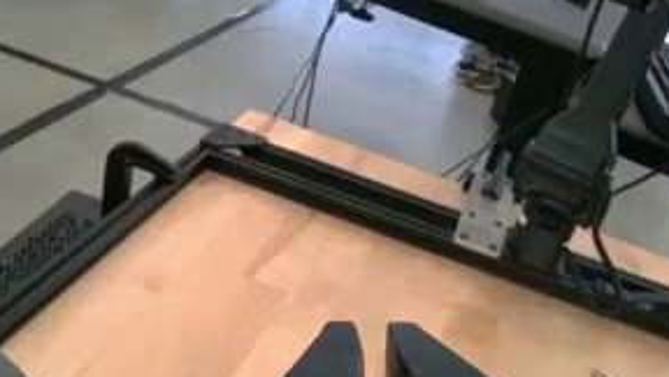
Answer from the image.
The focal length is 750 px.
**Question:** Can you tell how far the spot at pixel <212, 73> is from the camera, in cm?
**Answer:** 332.0 centimetres

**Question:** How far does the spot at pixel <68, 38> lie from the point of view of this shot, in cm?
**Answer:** 328.3 centimetres

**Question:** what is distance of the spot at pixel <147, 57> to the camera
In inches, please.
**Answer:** 130.0 inches

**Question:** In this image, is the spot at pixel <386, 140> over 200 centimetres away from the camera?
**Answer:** Yes

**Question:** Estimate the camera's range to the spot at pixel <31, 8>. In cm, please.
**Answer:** 347.4 centimetres

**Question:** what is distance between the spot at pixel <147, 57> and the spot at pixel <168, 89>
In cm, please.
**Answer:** 32.5 centimetres

